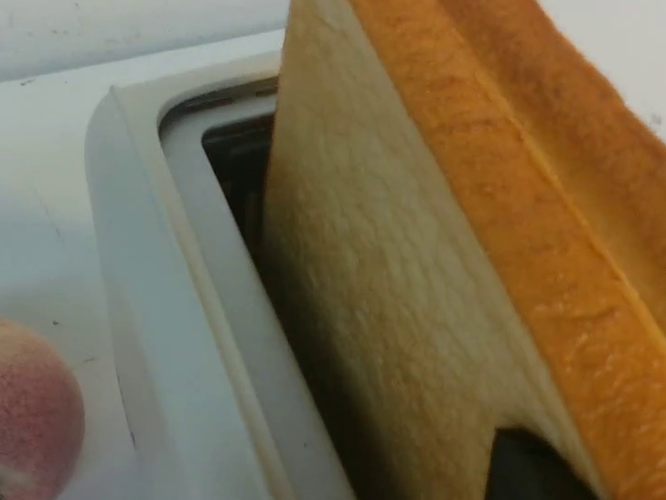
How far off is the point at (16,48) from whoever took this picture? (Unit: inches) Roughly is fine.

about 18 inches

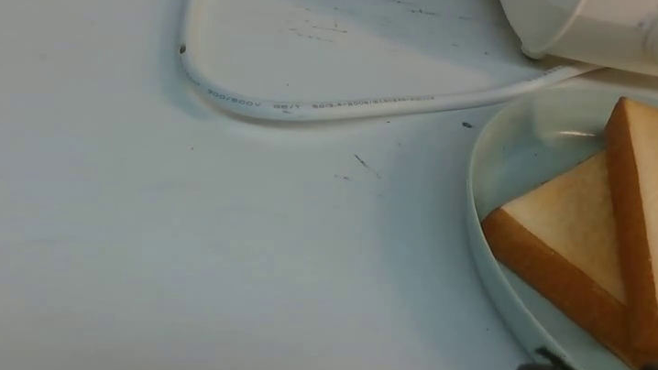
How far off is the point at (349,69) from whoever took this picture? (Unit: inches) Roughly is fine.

about 14 inches

